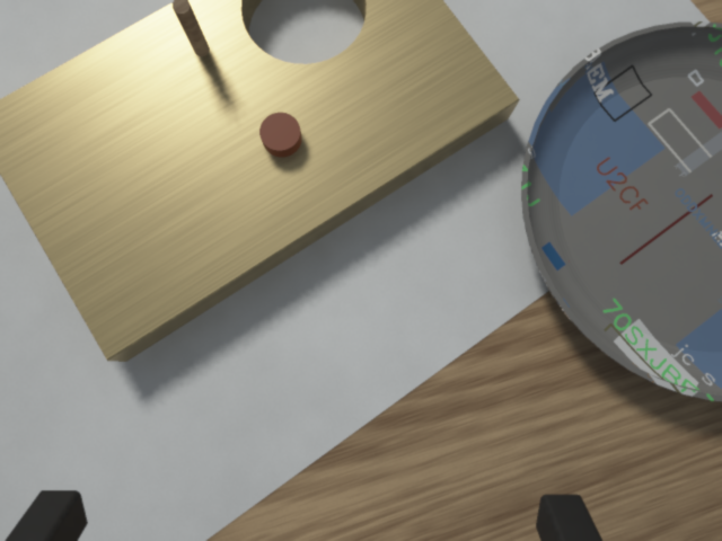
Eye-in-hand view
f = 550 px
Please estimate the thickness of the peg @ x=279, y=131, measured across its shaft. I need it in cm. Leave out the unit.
1.5

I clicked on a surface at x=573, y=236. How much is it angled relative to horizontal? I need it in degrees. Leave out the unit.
0

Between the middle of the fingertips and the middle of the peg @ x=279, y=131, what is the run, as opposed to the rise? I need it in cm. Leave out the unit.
11.7

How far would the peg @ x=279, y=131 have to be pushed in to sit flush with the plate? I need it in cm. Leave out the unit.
0.6

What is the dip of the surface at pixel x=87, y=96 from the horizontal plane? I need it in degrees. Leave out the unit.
0

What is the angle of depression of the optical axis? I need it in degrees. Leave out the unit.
79

